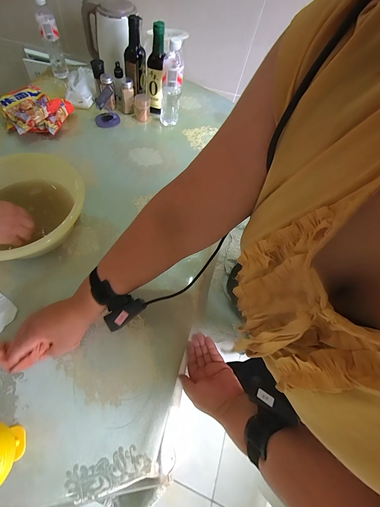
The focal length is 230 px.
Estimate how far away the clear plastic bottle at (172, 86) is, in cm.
73.9
